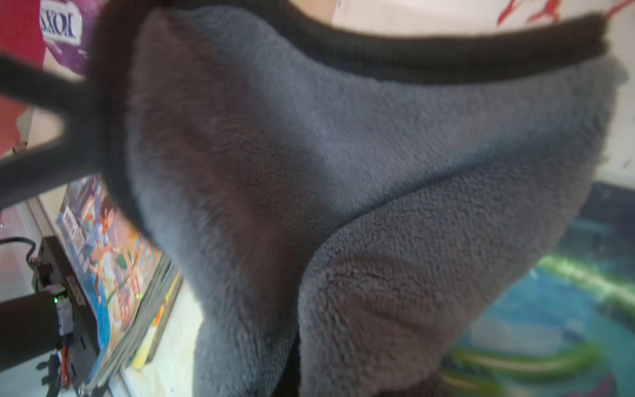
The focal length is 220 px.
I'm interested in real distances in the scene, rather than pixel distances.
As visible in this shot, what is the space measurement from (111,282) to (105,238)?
0.038 m

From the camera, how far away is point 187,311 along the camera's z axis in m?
0.172

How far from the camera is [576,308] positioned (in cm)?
7.4

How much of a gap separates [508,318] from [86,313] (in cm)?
33.3

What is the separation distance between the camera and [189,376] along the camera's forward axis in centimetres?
17.1

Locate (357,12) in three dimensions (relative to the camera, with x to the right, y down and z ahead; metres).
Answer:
(0.020, -0.085, 0.112)

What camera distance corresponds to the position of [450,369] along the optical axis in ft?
0.304

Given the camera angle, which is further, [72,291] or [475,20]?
[72,291]

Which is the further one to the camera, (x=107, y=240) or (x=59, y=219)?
(x=59, y=219)

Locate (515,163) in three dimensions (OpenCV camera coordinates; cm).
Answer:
(6.2, -0.9, 6.9)

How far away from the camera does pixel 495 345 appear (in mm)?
85

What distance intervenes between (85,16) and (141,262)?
223mm

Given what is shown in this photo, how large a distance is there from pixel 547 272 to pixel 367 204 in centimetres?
6.6

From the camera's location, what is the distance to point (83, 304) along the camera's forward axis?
221 mm

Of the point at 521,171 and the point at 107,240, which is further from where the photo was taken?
the point at 107,240

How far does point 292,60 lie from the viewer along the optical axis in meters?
0.070

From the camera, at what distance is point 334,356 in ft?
0.222

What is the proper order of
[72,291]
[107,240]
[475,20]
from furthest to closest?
[72,291]
[107,240]
[475,20]

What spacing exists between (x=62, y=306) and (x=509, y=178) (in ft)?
1.233

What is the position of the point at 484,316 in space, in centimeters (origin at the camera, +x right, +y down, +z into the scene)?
(6.5, 4.5, 8.6)

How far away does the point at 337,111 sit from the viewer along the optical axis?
72 mm

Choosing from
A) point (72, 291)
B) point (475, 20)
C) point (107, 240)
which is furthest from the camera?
point (72, 291)
